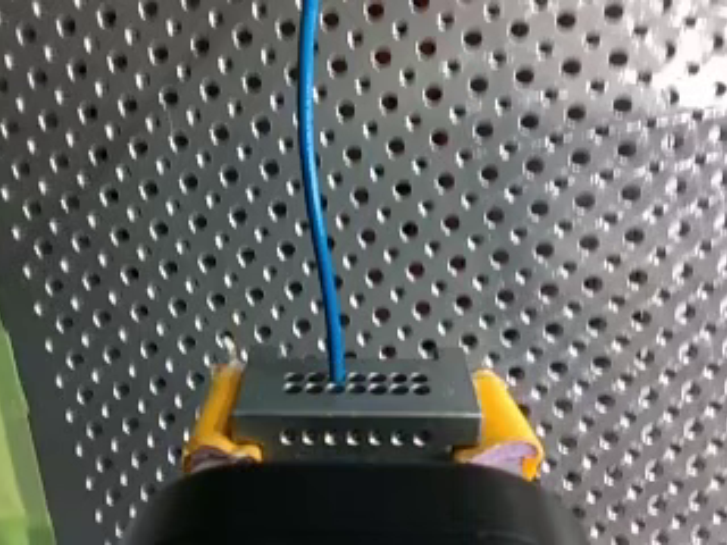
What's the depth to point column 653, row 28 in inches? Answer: Around 11.8 inches.
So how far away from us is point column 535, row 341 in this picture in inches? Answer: Close to 13.1 inches.
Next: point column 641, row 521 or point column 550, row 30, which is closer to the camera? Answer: Looks like point column 550, row 30.
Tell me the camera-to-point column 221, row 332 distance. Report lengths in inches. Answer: The depth is 13.5 inches.
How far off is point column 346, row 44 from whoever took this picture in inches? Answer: 12.2 inches, roughly.
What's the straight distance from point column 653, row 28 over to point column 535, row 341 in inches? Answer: roughly 5.8 inches
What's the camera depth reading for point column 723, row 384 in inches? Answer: Roughly 13.0 inches.
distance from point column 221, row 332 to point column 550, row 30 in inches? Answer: 8.2 inches or so.
